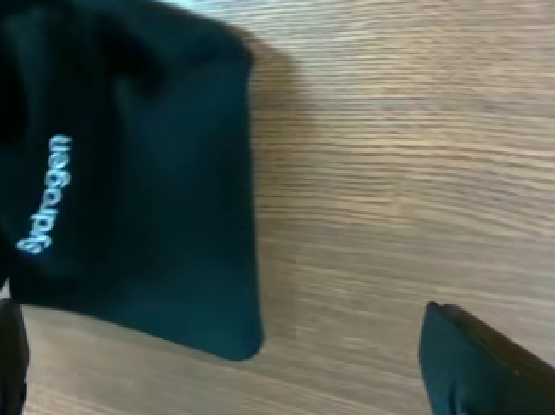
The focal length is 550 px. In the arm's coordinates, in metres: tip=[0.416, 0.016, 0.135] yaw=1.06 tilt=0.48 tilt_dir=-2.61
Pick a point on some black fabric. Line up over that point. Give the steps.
Black fabric: pixel (21, 58)
Where the gripper would land: (383, 149)
Error right in the image ~ -0.149 m
Error up in the image ~ 0.035 m
Image right, in the arm's axes = (cos(yaw), sin(yaw)) = (cos(1.06), sin(1.06)) = (0.489, 0.872)
Image up, in the arm's axes = (-sin(yaw), cos(yaw)) = (-0.872, 0.489)
Move = error right * image right + error up * image up = -0.149 * (0.489, 0.872) + 0.035 * (-0.872, 0.489) = (-0.103, -0.113) m
New position = tip + move = (0.416, 0.016) + (-0.103, -0.113) = (0.313, -0.097) m
Length of the move = sqrt((-0.103)**2 + (-0.113)**2) = 0.153 m
Lined up before moving (within 0.02 m)? 0.153 >= 0.02, so no
